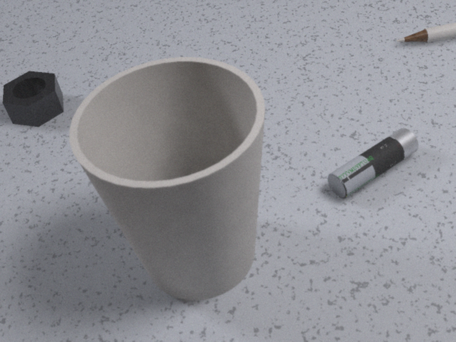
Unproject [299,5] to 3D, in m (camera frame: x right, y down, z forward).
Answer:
(0.051, -0.118, 0.438)

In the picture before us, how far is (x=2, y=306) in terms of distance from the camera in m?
0.28

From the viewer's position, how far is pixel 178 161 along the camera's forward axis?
287 millimetres

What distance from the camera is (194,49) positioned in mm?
414

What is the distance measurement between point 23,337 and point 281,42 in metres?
0.24

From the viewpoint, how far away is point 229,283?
27.2 centimetres

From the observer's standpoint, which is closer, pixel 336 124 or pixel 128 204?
pixel 128 204

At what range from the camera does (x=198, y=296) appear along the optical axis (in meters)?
0.27

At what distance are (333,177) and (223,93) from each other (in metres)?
0.08

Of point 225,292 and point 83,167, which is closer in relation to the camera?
point 83,167

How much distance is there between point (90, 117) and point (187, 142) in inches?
2.06

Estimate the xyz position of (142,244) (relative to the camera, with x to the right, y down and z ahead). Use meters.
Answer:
(-0.034, 0.029, 0.243)

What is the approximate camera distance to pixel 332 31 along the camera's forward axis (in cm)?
41.0

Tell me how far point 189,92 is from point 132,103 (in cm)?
2.5

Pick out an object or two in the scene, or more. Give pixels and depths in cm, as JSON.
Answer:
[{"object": "cup", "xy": [174, 141], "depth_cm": 28.0}]

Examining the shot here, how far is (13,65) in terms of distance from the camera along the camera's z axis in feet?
1.40

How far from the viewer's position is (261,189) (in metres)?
0.32
